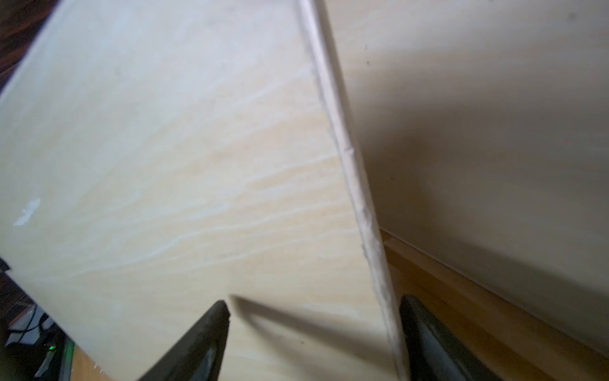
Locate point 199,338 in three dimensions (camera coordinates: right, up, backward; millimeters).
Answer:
(-37, -48, -73)

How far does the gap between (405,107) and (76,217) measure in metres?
0.208

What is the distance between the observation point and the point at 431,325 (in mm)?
77

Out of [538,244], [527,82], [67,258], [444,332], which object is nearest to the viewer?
[444,332]

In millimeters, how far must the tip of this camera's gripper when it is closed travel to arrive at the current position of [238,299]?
38

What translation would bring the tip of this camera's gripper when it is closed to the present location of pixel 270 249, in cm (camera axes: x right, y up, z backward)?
(-1.8, 3.1, 1.7)

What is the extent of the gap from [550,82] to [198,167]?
146 millimetres

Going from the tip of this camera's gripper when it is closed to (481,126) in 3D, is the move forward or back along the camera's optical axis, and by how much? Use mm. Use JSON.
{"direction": "forward", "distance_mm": 21}

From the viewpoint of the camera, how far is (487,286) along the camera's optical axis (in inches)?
5.94

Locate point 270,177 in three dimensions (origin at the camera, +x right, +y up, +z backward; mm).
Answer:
(-10, 3, -63)

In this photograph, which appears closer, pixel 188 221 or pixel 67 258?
pixel 188 221

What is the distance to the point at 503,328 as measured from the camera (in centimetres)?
13.9

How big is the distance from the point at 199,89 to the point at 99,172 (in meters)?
0.074

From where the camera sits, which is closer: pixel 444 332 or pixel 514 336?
pixel 444 332

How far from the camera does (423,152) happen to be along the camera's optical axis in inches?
5.75

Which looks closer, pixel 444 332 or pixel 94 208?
pixel 444 332

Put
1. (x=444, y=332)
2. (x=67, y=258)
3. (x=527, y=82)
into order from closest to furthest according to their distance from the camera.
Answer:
(x=444, y=332)
(x=527, y=82)
(x=67, y=258)

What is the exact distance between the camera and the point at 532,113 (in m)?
0.098

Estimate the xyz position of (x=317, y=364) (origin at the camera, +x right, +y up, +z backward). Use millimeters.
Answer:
(5, -76, -99)

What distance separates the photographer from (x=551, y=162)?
0.326ft

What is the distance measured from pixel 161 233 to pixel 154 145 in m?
0.041

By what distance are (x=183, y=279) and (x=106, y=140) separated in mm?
67

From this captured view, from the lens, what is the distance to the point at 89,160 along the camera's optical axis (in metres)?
0.095

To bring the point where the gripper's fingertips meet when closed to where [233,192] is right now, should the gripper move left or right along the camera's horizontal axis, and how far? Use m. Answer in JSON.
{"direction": "left", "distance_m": 0.029}

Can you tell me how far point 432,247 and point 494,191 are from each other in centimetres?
6.7

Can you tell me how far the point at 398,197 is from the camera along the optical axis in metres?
0.179

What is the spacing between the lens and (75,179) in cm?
10.6
